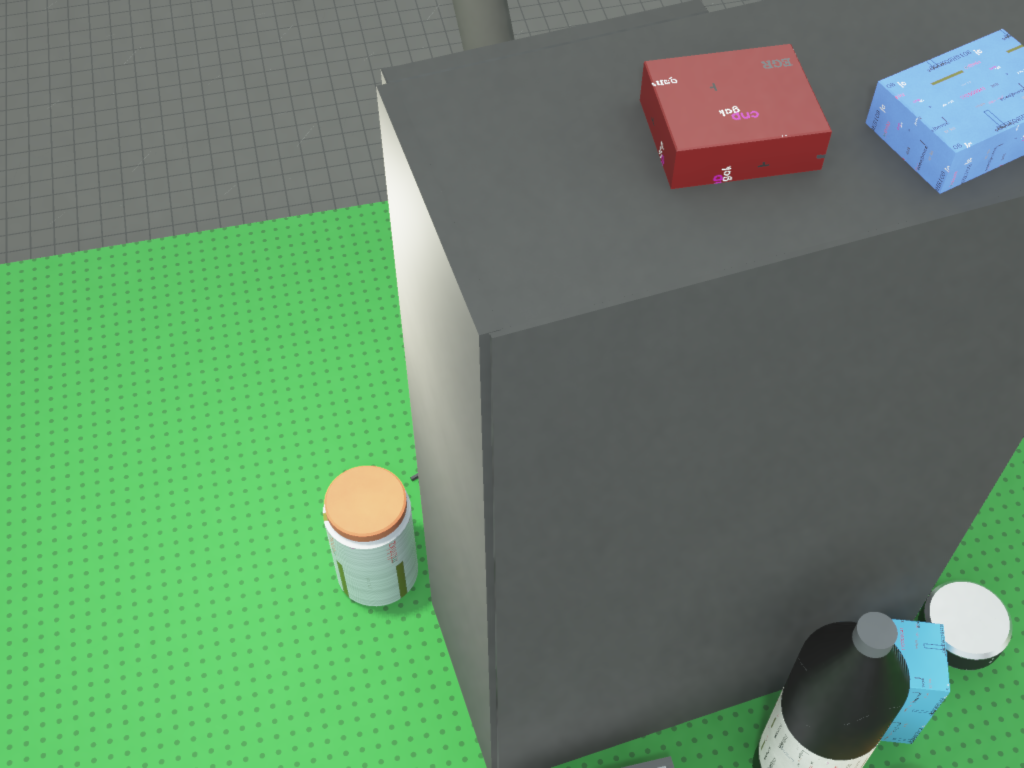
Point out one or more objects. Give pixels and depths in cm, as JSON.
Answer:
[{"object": "bottle", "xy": [837, 697], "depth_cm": 97.9}, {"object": "jar", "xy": [371, 535], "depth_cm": 117.9}]

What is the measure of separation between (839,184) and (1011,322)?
0.186 metres

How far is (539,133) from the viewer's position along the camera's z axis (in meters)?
0.721

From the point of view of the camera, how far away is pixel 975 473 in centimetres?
97.8

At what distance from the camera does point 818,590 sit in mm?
1064

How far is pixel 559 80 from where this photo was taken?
2.450 feet

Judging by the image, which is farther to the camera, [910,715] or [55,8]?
[55,8]

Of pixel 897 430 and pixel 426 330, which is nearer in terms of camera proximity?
pixel 426 330

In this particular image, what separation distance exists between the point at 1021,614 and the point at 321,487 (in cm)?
73.7

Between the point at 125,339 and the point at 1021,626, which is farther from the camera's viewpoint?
the point at 125,339

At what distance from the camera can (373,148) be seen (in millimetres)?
2824

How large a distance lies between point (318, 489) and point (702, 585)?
21.16 inches

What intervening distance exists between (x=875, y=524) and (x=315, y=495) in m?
0.623

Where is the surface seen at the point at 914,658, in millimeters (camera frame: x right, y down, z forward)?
(355, 242, 1126)

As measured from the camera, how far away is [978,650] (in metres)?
1.232

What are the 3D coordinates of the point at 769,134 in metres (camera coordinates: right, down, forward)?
(0.137, -0.133, 0.678)

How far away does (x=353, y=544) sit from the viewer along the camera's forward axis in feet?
3.908

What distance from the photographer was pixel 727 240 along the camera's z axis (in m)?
0.674
